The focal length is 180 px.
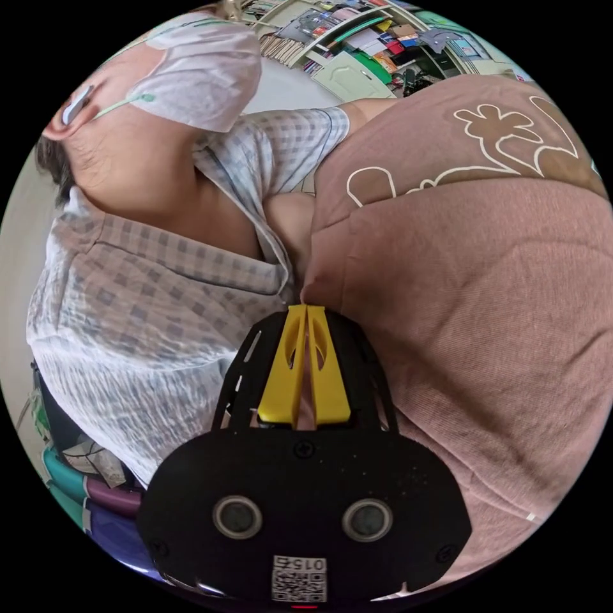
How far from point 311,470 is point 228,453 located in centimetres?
2.5

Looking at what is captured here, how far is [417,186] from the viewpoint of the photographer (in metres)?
0.158

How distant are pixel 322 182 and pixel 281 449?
0.392 meters

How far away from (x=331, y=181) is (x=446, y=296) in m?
0.287

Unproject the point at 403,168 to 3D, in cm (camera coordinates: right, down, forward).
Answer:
(13.3, -18.8, 17.3)

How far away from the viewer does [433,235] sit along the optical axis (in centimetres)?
13.2

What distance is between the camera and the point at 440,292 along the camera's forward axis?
12.4 centimetres

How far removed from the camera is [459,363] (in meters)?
0.099

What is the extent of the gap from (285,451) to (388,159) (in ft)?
1.080

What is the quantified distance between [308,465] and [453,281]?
0.521 feet

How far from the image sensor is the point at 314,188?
1.084 ft

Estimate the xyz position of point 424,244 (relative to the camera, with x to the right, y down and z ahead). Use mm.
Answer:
(112, -61, 139)

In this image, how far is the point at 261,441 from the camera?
0.046 metres

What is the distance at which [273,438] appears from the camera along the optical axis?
47 millimetres

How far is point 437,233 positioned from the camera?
0.129 m

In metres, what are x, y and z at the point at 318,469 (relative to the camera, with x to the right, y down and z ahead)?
(0.004, 0.044, 0.039)

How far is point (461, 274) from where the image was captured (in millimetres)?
112
